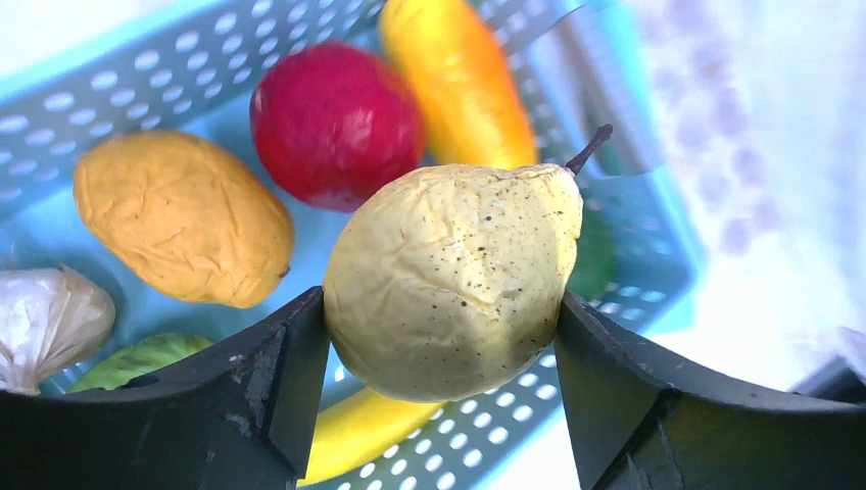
Is the yellow fruit at [179, 209]'s width under 3.8 cm? Yes or no?
Answer:
no
The yellow fruit at [179, 209], length end to end?
Answer:
I make the yellow fruit at [179, 209] about 8.5 cm.
